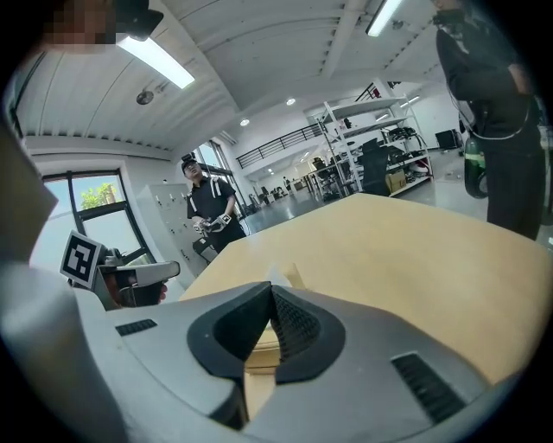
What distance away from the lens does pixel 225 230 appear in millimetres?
1161

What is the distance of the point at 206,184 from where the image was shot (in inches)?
45.69

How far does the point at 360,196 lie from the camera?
27.24 inches

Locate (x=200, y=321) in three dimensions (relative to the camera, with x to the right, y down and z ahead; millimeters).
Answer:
(-44, 61, 61)

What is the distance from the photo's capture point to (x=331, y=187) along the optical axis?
4.234m

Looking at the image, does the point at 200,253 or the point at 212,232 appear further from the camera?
the point at 200,253

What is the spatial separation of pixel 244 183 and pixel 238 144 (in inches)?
67.34

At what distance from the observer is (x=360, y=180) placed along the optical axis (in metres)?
1.830

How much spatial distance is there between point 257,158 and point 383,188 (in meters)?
4.545

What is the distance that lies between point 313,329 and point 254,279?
363 millimetres

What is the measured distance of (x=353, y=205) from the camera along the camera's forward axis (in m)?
0.622

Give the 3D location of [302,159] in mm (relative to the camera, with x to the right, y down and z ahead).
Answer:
(1119, -2298, 4631)

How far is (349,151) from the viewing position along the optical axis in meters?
1.707

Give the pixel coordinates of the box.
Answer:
(258, 343)

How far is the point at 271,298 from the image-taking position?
9.9cm

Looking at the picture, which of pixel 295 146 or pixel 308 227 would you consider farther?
pixel 295 146

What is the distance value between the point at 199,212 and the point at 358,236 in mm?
1268
